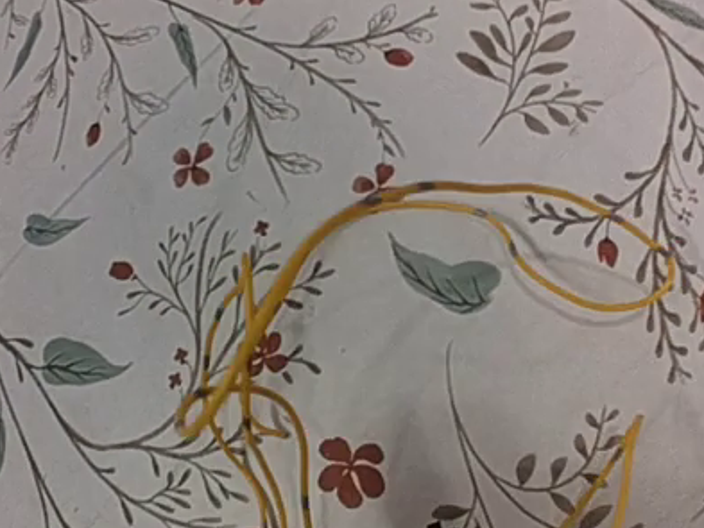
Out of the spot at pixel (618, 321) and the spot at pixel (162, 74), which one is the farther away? spot at pixel (162, 74)
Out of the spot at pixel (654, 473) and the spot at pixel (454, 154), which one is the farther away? spot at pixel (454, 154)
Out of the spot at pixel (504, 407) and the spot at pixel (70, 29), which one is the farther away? spot at pixel (70, 29)
